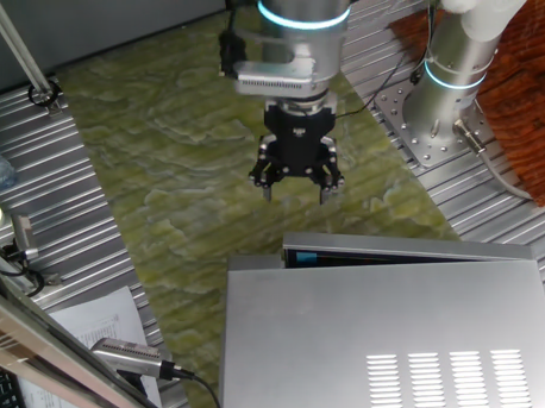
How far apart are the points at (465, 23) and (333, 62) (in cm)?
42.0
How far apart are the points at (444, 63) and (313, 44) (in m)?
0.52
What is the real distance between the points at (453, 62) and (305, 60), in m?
0.51
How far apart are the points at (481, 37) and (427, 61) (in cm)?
14.7
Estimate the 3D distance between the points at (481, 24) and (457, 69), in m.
0.12
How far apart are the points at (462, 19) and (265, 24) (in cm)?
46.8
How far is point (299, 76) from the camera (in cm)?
62.4
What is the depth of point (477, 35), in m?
0.96
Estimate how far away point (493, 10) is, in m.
0.90
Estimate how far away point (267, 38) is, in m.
0.61
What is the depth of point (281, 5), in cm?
56.8
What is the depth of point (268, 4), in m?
0.58
